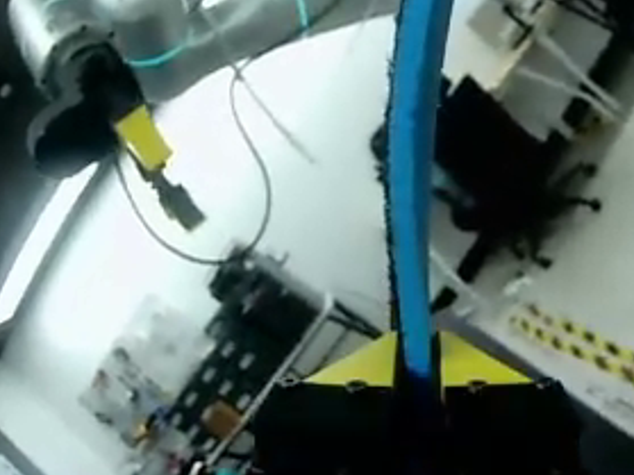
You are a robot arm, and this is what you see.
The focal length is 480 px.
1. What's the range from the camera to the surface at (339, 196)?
around 320.6 centimeters
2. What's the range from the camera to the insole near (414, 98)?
around 7.6 centimeters
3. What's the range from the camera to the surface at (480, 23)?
around 306.9 centimeters
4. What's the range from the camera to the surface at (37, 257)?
around 296.9 centimeters
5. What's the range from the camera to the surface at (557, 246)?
around 221.2 centimeters
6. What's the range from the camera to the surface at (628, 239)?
around 165.7 centimeters
